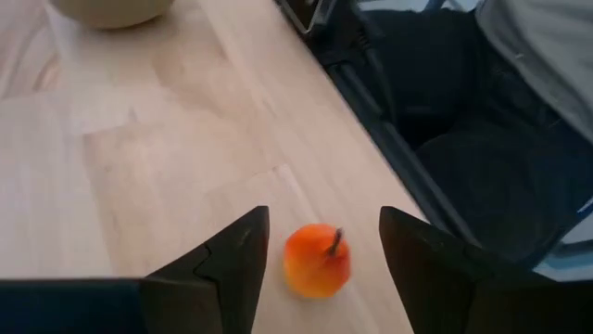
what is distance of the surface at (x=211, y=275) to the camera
6.1 cm

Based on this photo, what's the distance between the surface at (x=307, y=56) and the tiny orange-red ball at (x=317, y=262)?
14.6 cm

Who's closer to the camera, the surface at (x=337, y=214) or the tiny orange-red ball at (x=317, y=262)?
the tiny orange-red ball at (x=317, y=262)

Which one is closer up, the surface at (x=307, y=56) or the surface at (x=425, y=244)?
the surface at (x=425, y=244)

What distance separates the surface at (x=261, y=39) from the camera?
20.7 cm

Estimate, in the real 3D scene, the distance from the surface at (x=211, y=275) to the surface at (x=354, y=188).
11.5 cm

